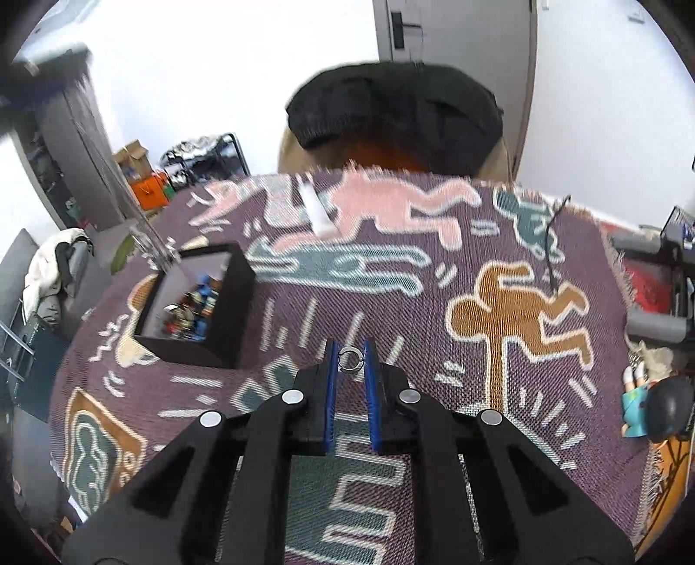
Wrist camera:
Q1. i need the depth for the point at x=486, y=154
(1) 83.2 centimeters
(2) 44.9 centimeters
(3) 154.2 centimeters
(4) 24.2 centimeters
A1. 2

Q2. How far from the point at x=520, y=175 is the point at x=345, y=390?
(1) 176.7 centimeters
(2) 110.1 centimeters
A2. 1

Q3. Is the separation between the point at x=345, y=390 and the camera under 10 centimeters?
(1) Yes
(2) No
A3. 2

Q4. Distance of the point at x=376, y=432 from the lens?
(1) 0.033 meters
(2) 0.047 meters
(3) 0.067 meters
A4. 3

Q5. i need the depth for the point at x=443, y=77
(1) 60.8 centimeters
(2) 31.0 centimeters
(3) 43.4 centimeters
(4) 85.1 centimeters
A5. 3

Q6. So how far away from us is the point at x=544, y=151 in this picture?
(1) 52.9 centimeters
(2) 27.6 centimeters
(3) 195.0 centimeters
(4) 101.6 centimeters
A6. 4

